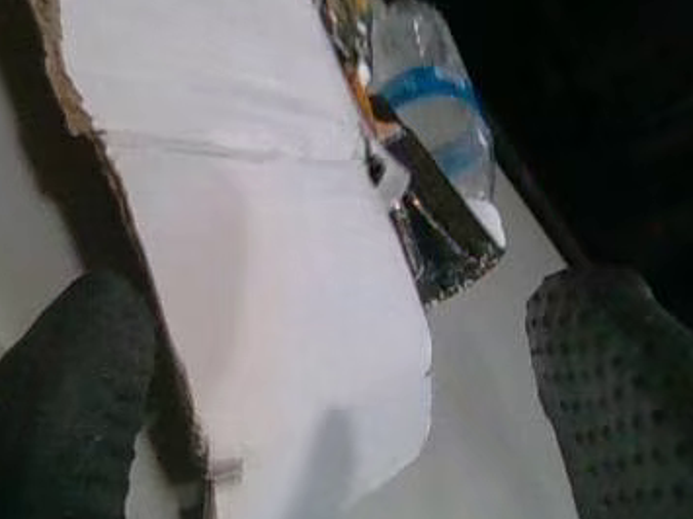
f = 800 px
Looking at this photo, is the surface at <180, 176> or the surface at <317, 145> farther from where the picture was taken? The surface at <317, 145>
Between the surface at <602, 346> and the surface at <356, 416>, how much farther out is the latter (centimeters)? 6.5cm
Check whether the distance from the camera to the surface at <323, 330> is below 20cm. Yes
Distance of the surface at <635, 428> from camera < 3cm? No
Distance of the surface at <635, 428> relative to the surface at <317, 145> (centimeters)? 11.6cm
